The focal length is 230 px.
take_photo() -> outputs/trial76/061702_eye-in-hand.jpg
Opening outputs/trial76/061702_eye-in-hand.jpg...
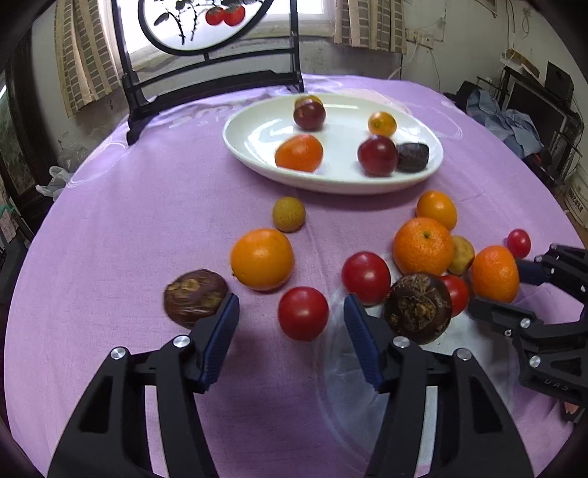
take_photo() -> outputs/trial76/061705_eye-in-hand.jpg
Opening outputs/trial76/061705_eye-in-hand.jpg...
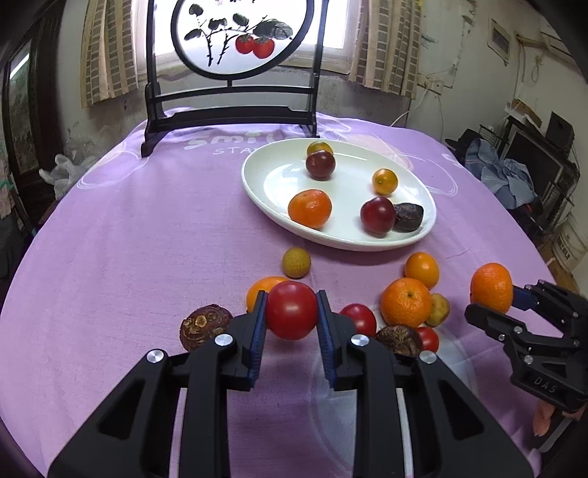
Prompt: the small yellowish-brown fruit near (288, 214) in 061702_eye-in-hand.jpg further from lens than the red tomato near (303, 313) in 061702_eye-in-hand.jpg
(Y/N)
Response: Y.

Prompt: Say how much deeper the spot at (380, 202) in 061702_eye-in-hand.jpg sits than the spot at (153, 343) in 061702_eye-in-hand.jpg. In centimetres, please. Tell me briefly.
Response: 7.1 cm, approximately.

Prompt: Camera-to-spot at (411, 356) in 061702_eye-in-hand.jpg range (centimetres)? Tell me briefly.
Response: Maybe 6.4 cm.

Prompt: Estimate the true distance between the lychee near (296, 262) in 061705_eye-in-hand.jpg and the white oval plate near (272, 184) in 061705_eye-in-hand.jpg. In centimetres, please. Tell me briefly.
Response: It's about 13.8 cm.

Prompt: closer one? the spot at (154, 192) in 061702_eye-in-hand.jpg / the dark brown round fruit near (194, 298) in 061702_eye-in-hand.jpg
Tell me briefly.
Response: The dark brown round fruit near (194, 298) in 061702_eye-in-hand.jpg is nearer.

